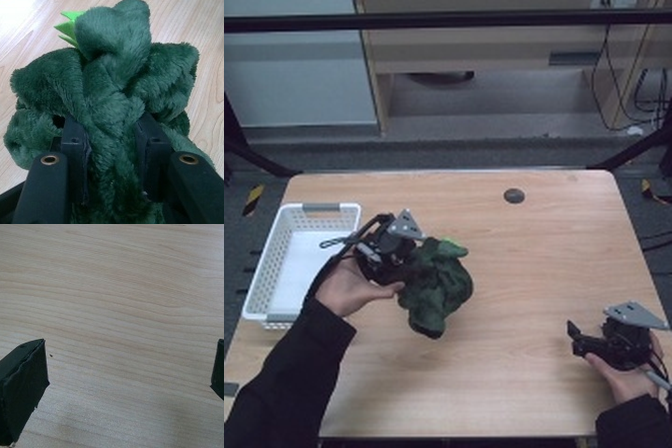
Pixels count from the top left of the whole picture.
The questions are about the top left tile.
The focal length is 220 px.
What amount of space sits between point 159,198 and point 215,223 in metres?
0.033

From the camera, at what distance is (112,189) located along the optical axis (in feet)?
0.273

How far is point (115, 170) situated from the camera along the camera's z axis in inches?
3.30

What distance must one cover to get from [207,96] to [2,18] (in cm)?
31.6

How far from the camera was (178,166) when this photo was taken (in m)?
0.069

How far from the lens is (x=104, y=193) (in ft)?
0.270

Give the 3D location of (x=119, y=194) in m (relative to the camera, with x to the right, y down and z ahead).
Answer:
(0.002, 0.031, 0.083)

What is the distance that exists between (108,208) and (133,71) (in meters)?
0.054

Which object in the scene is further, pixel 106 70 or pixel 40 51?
pixel 40 51

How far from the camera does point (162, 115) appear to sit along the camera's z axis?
0.338 ft

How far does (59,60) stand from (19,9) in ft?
0.982

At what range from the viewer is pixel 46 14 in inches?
12.91

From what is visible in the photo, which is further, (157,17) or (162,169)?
(157,17)

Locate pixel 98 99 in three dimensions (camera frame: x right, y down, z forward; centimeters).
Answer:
(-0.5, -0.5, 8.7)

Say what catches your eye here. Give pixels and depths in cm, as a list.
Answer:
- plush toy [108,92]: 8.7 cm

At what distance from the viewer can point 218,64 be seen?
30.2 centimetres

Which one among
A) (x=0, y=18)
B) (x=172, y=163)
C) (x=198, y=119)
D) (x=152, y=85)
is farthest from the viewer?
(x=0, y=18)

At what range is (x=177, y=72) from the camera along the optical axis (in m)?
0.094
